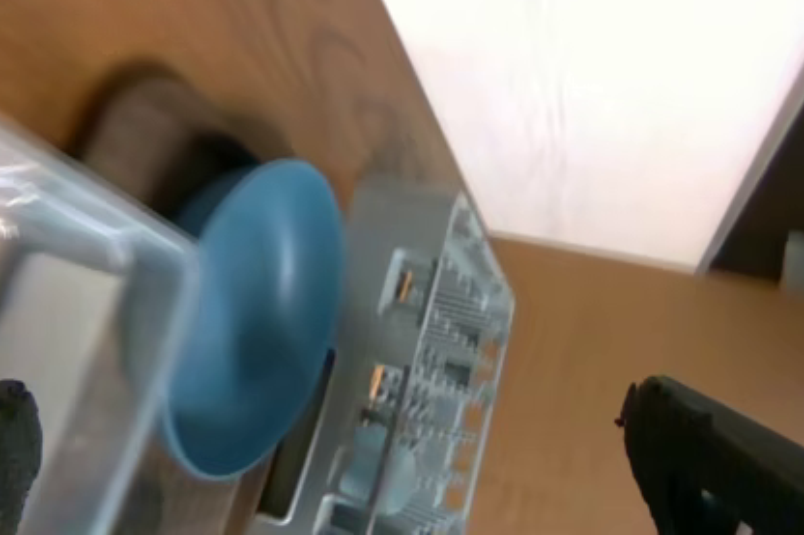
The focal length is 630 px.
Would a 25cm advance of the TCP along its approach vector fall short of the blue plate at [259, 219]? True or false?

True.

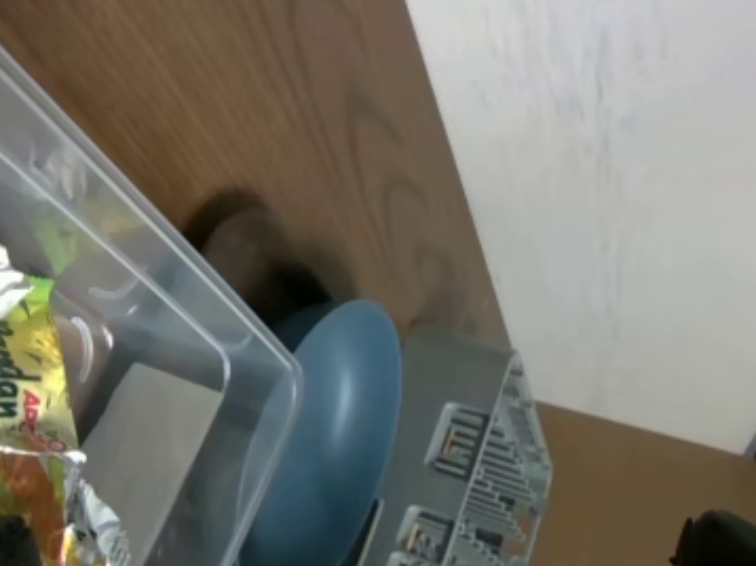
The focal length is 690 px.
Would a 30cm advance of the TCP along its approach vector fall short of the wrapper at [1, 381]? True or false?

False.

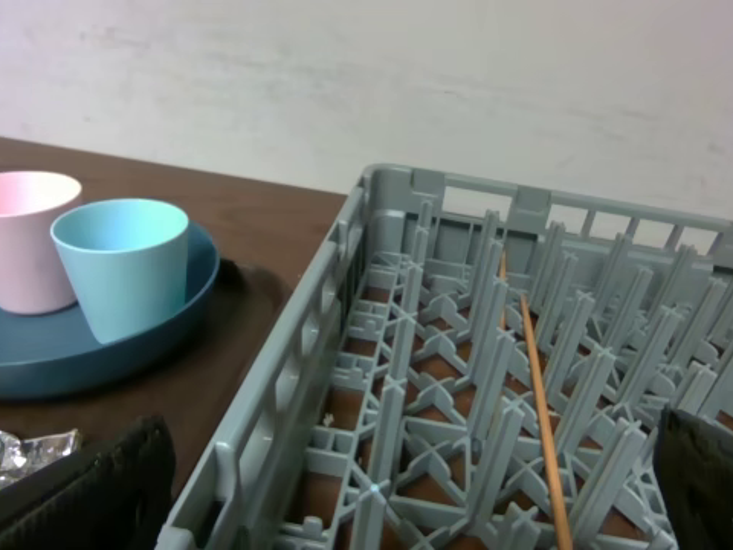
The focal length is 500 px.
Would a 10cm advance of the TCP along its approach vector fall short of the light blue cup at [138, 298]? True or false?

True.

